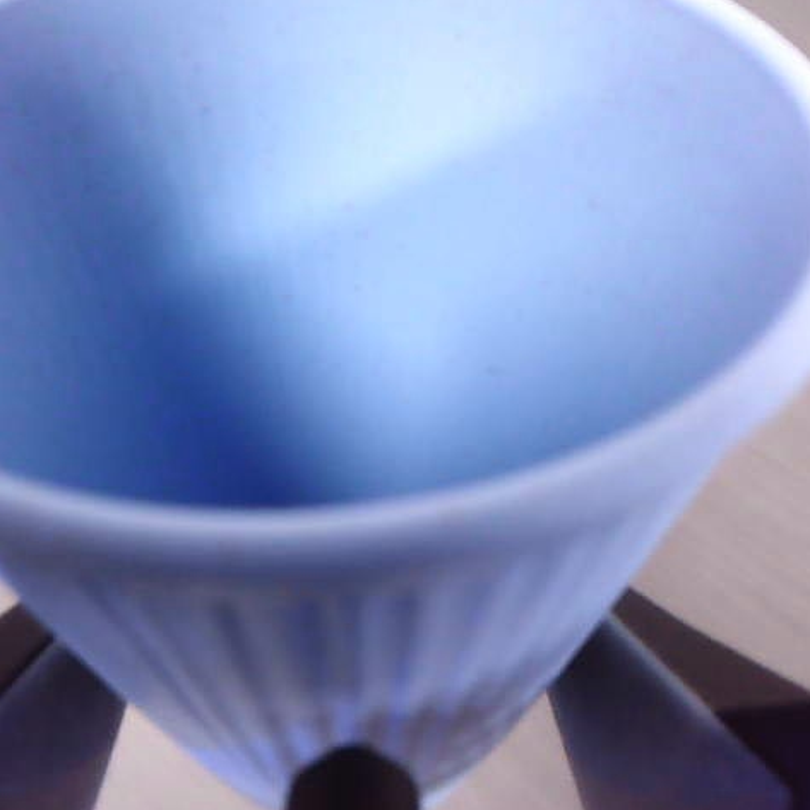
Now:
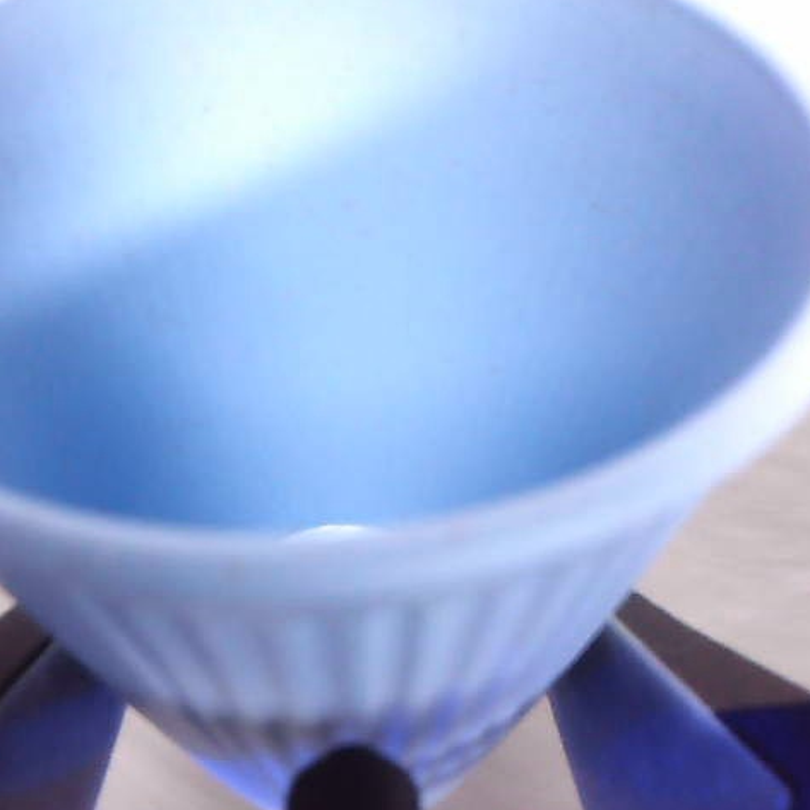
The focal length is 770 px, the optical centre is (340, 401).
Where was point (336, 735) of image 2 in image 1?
moved
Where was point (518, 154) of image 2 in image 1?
out of view
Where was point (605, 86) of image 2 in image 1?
out of view
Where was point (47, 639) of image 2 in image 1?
on the gripper
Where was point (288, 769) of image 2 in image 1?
moved
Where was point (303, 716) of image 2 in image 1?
moved
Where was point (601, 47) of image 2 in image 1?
out of view
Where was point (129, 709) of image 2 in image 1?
on the gripper
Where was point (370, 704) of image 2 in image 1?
moved
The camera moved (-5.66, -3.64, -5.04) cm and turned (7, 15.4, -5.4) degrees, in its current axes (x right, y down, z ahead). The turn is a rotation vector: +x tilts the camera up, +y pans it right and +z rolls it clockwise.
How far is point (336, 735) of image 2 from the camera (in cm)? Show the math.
Same point in image 1: it moved, so can't triangulate
Depth ≈ 7.9 cm
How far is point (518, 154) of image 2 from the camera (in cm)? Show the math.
Same point in image 1: out of view, so can't triangulate
Depth ≈ 10.3 cm
